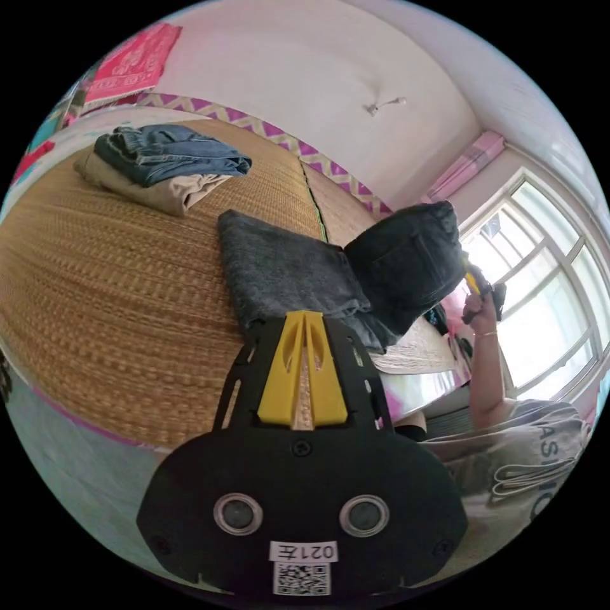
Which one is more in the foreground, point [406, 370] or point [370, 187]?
point [406, 370]

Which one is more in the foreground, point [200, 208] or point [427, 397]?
point [200, 208]

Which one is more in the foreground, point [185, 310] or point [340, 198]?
point [185, 310]

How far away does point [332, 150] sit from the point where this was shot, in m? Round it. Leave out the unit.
2.02

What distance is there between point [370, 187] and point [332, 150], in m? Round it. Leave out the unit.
0.92

